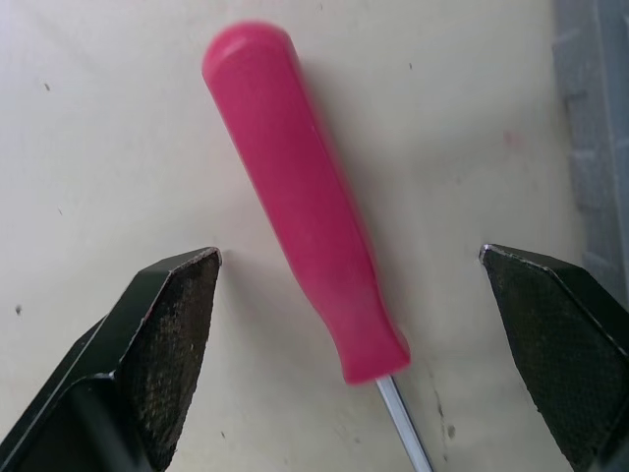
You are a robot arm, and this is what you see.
What's the range from the camera to the pink-handled screwdriver near (306,206), in centimetres? Return JSON. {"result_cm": 8.4}
What's the range from the camera to the surface at (352,453), in centimetres? Return JSON. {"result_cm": 11.5}
What's the range from the camera to the surface at (573,92), in centimetres? Return JSON. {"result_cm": 8.7}
What's the range from the camera to the surface at (324,149), in centimetres? Return JSON. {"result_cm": 8.2}
What's the range from the camera to the surface at (287,426), in centimetres? Return JSON. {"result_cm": 11.4}
What's the range from the camera to the surface at (265,30), in centimetres? Return JSON. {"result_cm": 7.7}
How much distance separates the camera from the surface at (88,68), in centimetres? Return JSON. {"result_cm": 9.5}
